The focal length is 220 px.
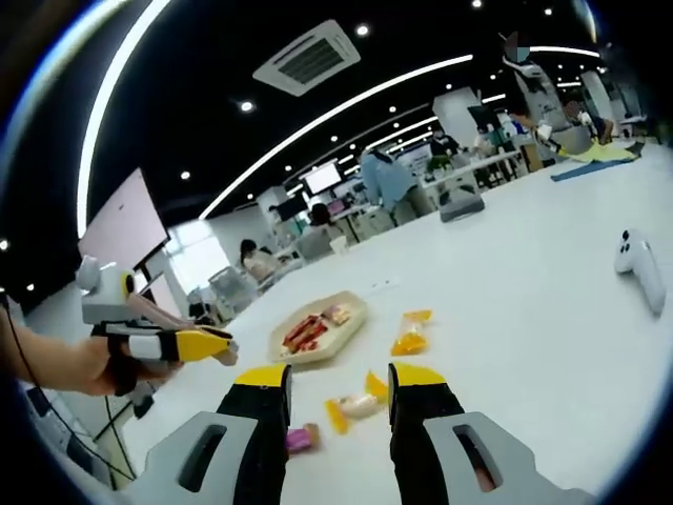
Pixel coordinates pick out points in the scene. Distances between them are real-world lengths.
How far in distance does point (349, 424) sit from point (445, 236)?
544mm

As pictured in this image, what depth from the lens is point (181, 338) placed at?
0.15 metres

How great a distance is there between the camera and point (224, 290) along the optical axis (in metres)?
2.14

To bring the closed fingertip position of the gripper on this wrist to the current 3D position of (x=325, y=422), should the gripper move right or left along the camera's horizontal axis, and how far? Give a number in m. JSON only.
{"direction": "left", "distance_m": 0.029}

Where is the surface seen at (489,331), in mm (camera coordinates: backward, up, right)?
(-206, -82, 172)

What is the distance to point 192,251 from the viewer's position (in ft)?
13.71

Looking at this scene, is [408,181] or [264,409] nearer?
[264,409]

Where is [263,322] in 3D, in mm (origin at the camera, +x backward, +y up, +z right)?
(-647, -193, -242)

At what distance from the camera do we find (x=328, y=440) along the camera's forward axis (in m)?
0.17

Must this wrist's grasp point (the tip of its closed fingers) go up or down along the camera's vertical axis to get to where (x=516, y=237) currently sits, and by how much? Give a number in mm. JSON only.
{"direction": "up", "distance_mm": 103}

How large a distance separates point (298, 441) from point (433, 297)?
289mm

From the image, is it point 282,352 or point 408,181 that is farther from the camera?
point 408,181

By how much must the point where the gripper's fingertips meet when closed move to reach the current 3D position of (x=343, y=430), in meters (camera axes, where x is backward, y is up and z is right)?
(-0.050, -0.117, -0.009)

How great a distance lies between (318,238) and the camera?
2.25 metres

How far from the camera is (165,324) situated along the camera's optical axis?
0.16 m

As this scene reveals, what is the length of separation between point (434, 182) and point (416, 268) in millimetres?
2494

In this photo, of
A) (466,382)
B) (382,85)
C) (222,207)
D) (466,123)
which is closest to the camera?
(466,382)

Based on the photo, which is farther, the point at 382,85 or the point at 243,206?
the point at 243,206

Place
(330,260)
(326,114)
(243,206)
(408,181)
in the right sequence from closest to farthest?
(330,260) < (408,181) < (326,114) < (243,206)

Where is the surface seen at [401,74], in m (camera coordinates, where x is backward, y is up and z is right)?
(-2.547, 3.007, 0.971)

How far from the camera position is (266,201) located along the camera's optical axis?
5.09m

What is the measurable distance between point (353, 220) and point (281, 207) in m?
1.64

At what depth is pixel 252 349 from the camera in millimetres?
488

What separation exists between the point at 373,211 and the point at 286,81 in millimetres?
1893

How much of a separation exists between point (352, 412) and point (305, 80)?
2793 mm

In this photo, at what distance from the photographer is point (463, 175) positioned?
2.21 metres

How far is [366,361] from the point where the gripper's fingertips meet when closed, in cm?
17.1
